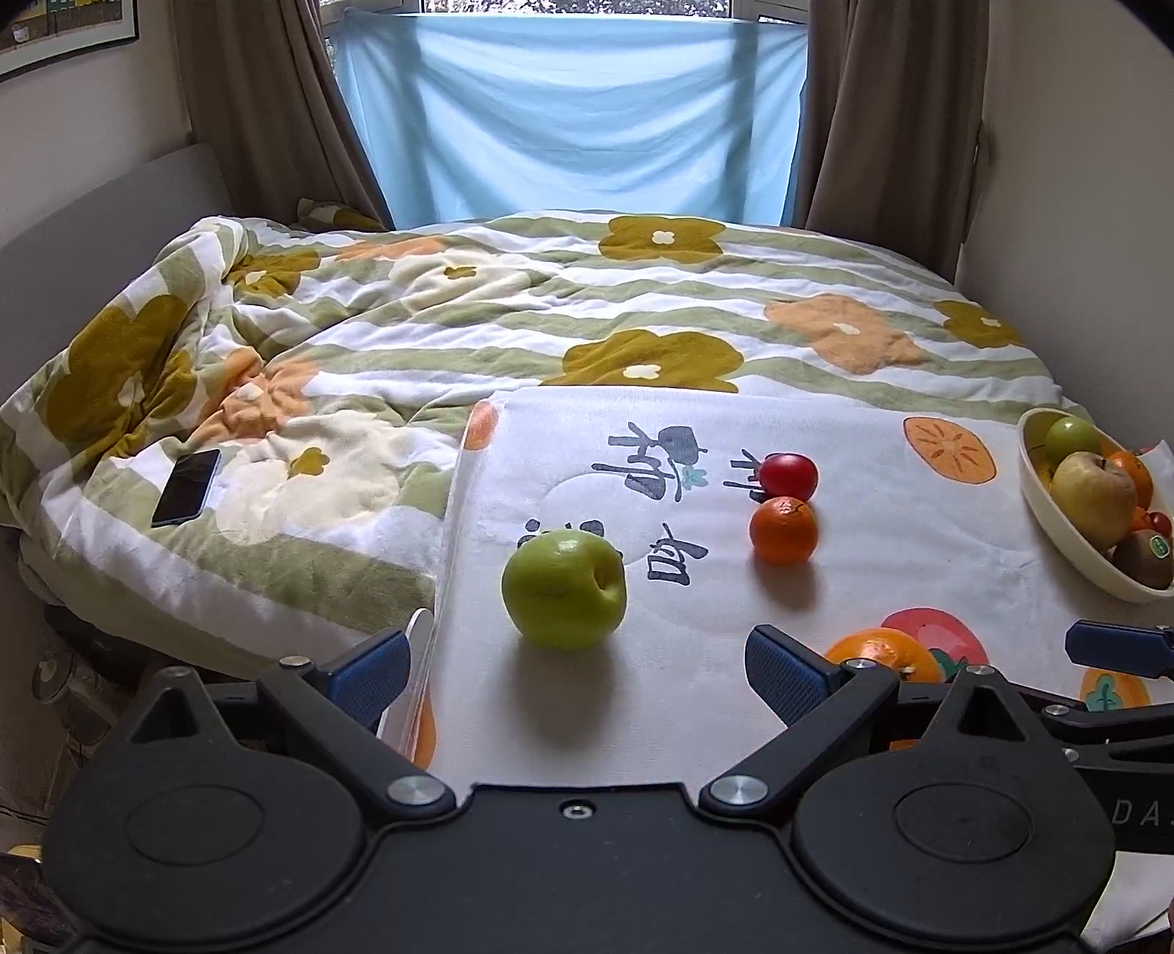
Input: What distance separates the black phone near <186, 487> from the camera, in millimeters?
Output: 579 millimeters
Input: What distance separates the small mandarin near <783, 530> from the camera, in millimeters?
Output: 260 millimeters
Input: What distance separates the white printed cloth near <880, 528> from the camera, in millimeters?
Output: 289 millimeters
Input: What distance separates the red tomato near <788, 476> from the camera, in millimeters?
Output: 293 millimeters
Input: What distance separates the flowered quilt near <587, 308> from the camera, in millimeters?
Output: 871 millimeters
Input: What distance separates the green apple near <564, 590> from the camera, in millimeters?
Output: 213 millimeters
